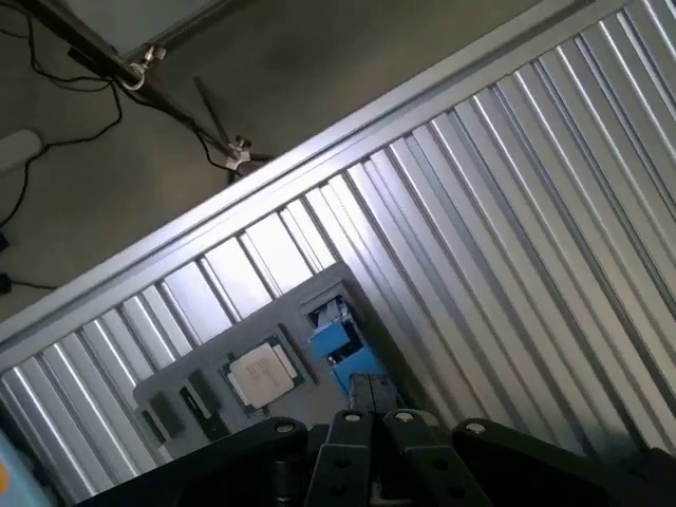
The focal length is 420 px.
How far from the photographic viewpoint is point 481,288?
0.341 meters

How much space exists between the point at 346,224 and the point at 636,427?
0.295 metres

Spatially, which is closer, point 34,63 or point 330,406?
point 330,406

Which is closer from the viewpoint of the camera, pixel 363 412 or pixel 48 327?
pixel 363 412

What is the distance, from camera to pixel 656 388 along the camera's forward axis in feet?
1.122

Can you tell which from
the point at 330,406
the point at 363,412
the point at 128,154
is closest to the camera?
the point at 363,412

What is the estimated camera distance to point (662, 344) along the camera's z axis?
0.341 metres

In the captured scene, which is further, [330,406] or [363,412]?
[330,406]

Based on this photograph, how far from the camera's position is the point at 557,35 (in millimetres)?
338

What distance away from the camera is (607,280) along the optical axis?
341 millimetres

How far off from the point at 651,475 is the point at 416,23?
1.179m

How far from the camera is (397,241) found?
34.1 cm

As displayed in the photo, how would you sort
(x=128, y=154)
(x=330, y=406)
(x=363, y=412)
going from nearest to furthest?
1. (x=363, y=412)
2. (x=330, y=406)
3. (x=128, y=154)

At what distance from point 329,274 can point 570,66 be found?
26.4cm

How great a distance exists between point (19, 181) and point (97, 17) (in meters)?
0.516

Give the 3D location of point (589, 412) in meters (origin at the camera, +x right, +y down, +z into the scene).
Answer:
(0.211, 0.129, 0.343)

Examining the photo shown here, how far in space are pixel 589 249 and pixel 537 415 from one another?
14.5 cm

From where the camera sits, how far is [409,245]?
342mm

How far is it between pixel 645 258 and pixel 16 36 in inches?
62.30

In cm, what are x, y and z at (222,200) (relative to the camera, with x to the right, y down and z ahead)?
(-9.4, -4.8, 34.0)

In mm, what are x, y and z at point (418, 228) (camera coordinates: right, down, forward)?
(67, -24, 341)

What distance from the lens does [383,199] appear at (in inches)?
13.48

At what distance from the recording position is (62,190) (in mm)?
1174
